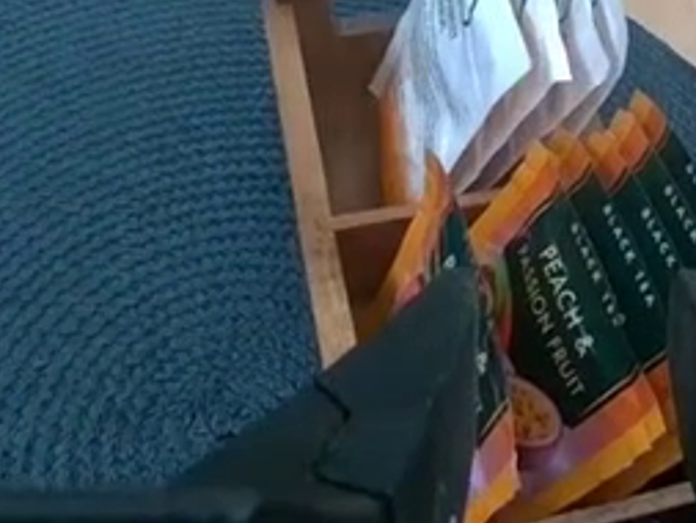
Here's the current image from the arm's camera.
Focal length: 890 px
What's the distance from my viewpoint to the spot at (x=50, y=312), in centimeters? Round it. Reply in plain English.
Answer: From where the picture was taken, the spot at (x=50, y=312) is about 26 cm away.
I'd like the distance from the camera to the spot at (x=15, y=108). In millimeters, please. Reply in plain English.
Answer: The spot at (x=15, y=108) sits 302 mm from the camera.
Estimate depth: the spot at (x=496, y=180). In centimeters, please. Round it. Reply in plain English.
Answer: The camera is separated from the spot at (x=496, y=180) by 21 cm.
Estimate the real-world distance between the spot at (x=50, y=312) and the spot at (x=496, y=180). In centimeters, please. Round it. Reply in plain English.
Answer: The distance of the spot at (x=50, y=312) from the spot at (x=496, y=180) is about 13 cm.
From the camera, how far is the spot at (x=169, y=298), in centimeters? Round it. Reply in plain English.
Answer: The range from the camera to the spot at (x=169, y=298) is 26 cm.
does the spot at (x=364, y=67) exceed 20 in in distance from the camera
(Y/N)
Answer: N
